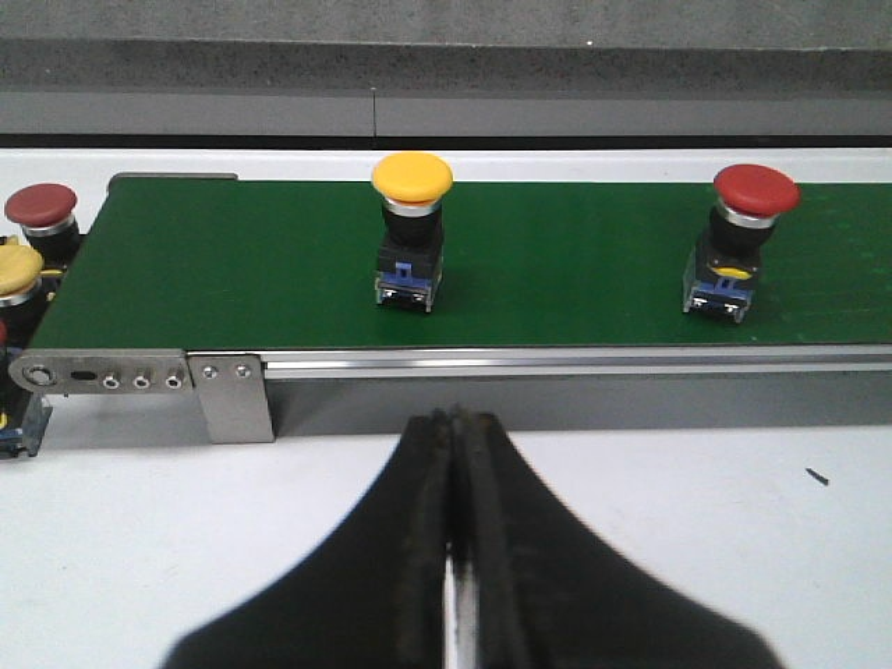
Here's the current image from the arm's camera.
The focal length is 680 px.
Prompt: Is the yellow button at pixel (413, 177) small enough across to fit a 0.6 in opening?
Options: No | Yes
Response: No

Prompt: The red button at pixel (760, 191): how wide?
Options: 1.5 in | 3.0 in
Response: 1.5 in

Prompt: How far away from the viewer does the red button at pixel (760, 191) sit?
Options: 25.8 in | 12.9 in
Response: 12.9 in

